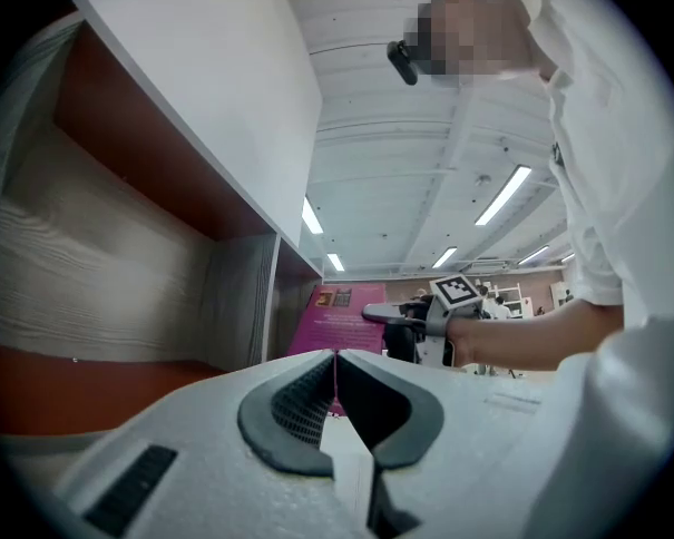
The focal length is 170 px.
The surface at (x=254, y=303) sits 8.3 in from the camera.
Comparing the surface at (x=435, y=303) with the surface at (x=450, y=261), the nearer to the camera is the surface at (x=435, y=303).
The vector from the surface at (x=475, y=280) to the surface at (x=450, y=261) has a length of 43.3 in.
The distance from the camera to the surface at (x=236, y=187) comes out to 6.1 in.
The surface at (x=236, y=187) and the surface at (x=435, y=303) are 11.5 in apart.
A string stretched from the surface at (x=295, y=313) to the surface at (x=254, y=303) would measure 10.3 in.
